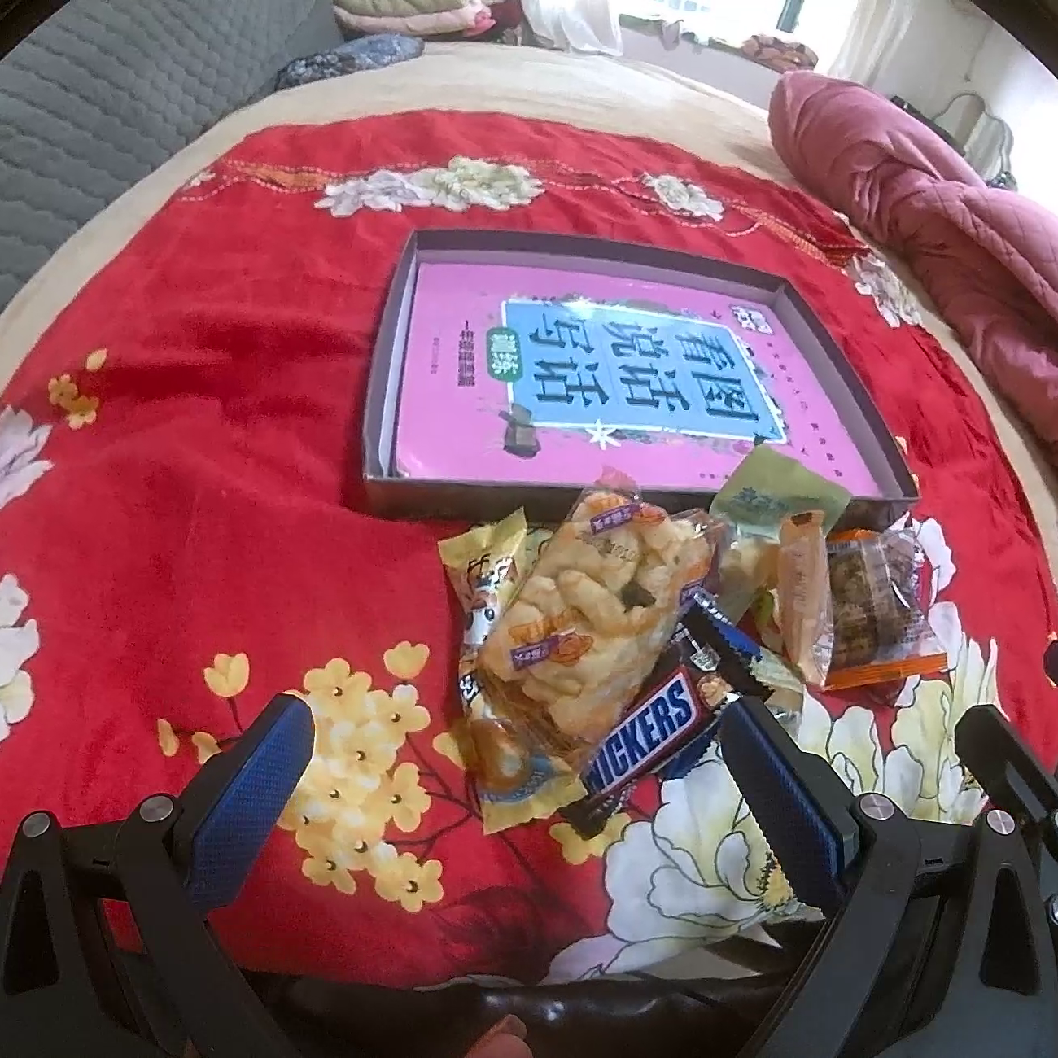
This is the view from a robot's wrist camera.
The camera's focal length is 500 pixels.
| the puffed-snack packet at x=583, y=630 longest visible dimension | 8.3 cm |
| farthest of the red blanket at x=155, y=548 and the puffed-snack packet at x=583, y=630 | the red blanket |
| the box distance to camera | 26.9 cm |
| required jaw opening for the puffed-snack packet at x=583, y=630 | 5.1 cm |
